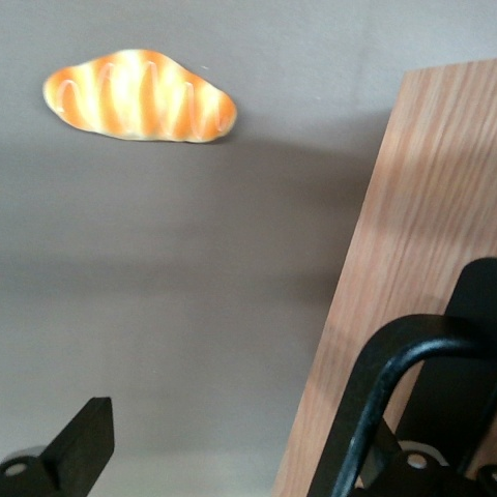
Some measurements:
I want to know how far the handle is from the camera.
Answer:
Around 11.6 cm.
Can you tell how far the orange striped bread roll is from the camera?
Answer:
Around 28.0 cm.
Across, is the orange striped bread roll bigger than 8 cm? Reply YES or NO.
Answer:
NO.
